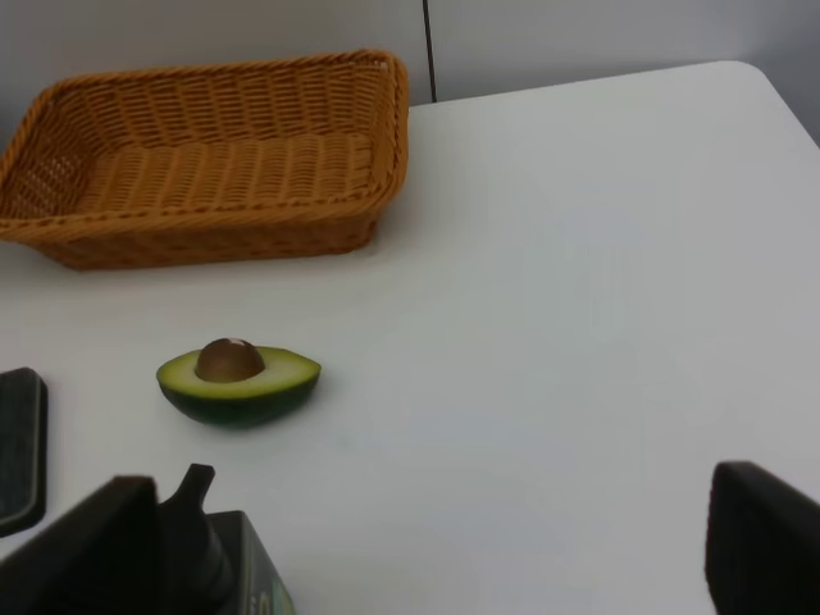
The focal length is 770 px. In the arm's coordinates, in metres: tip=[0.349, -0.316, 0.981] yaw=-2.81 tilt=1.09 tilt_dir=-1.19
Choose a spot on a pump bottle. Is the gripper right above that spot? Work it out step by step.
Pump bottle: pixel (218, 564)
Where the gripper would land: below the image
Gap right in the image ≈ -0.087 m
Gap up in the image ≈ 0.057 m
Image right, in the arm's axes = (cos(yaw), sin(yaw)) = (cos(-2.81), sin(-2.81)) = (-0.946, -0.326)
Image up, in the arm's axes = (-sin(yaw), cos(yaw)) = (0.326, -0.946)
Move = gap right * image right + gap up * image up = -0.087 * (-0.946, -0.326) + 0.057 * (0.326, -0.946) = (0.101, -0.026) m
Goal = tip + move = (0.349, -0.316) + (0.101, -0.026) = (0.450, -0.342) m
Length of the move = sqrt(0.101^2 + (-0.026)^2) = 0.104 m
Lined up (within 0.02 m)? 0.104 >= 0.02, so no
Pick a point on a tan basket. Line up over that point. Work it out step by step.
Tan basket: pixel (205, 236)
Where the gripper would land: below the image
Gap right in the image ≈ -0.161 m
Gap up in the image ≈ 0.319 m
Image right, in the arm's axes = (cos(yaw), sin(yaw)) = (cos(-2.81), sin(-2.81)) = (-0.946, -0.326)
Image up, in the arm's axes = (-sin(yaw), cos(yaw)) = (0.326, -0.946)
Move = gap right * image right + gap up * image up = -0.161 * (-0.946, -0.326) + 0.319 * (0.326, -0.946) = (0.256, -0.249) m
Goal = tip + move = (0.349, -0.316) + (0.256, -0.249) = (0.605, -0.565) m
Length of the move = sqrt(0.256^2 + (-0.249)^2) = 0.357 m
Lined up before the move (within 0.02 m)? 0.357 >= 0.02, so no
